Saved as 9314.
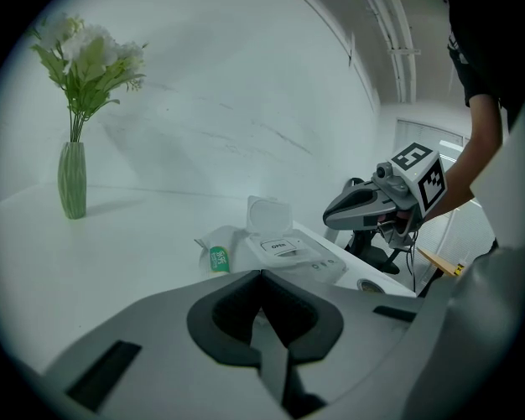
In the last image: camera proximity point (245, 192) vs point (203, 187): Point (203, 187).
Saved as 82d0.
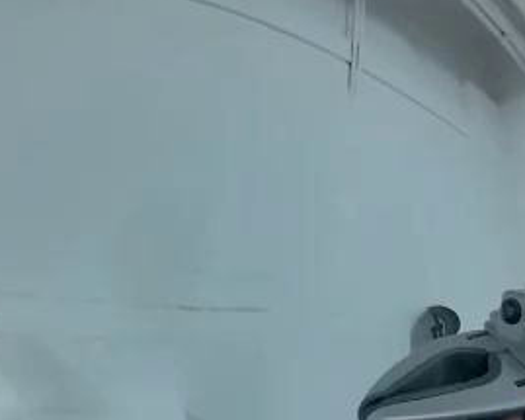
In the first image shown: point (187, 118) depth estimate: 319mm.
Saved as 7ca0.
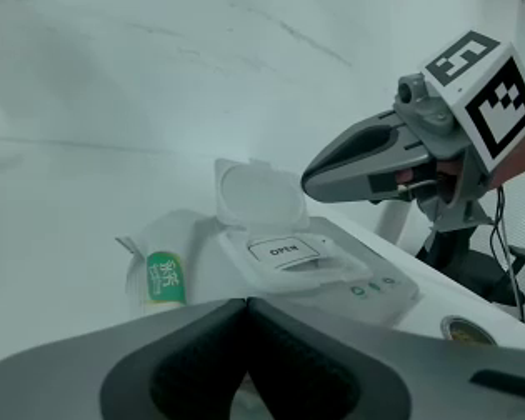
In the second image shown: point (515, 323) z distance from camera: 137mm.
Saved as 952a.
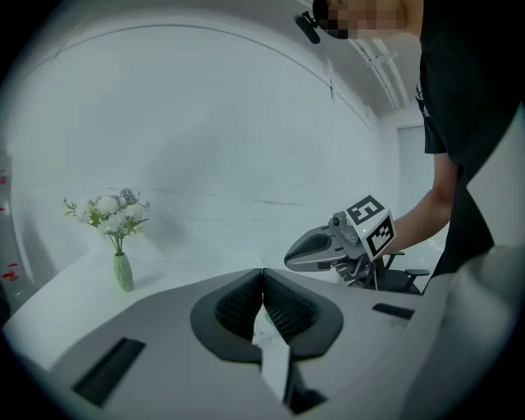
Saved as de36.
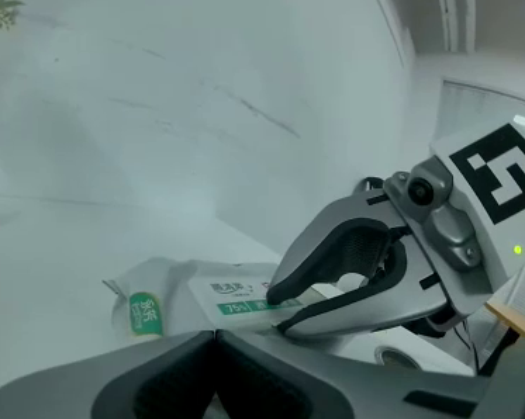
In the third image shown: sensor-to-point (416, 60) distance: 917mm.
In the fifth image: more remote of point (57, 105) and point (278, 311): Point (57, 105).
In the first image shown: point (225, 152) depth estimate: 436mm.
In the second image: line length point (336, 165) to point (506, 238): 1584mm.
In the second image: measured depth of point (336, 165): 1288mm.
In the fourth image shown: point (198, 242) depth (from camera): 546mm.
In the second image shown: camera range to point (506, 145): 1904mm.
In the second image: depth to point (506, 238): 1746mm.
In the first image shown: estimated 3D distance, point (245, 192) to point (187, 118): 356mm.
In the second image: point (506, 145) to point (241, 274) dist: 2294mm.
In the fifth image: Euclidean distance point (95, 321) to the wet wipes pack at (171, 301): 77mm.
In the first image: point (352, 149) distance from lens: 1060mm.
